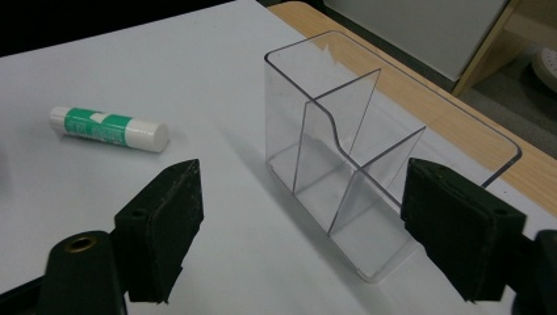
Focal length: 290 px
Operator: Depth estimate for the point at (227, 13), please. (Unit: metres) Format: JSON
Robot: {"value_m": 0.410}
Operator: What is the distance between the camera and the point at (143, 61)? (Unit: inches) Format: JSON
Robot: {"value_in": 13.0}
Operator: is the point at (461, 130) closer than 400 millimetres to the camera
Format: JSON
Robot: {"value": true}
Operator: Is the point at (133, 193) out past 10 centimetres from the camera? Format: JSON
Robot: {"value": true}
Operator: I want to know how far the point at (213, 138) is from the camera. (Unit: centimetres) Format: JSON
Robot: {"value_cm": 26.1}
